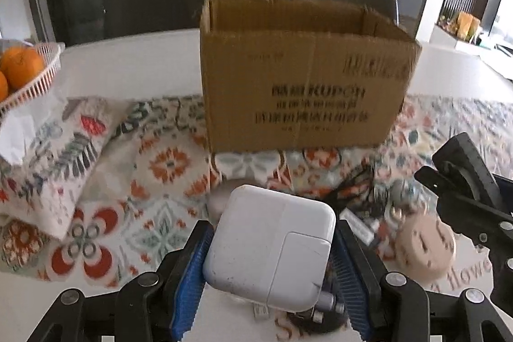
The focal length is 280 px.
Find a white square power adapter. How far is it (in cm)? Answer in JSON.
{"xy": [270, 247], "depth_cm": 9.5}
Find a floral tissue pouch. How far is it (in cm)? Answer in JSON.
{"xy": [47, 156], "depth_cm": 22.8}
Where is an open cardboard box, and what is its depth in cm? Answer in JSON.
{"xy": [302, 79], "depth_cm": 26.4}
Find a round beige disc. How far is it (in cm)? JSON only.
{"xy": [424, 247], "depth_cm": 22.4}
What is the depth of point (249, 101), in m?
0.275
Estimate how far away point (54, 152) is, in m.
0.235
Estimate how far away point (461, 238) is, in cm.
26.8
